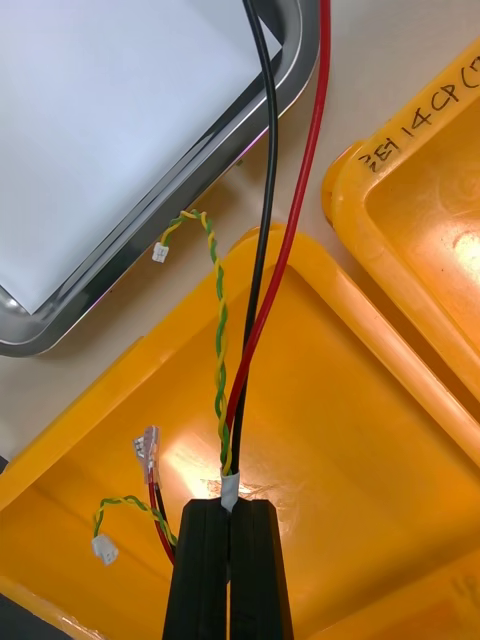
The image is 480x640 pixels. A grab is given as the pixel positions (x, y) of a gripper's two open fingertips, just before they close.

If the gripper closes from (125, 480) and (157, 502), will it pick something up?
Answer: Yes

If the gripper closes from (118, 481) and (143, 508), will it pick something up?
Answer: Yes

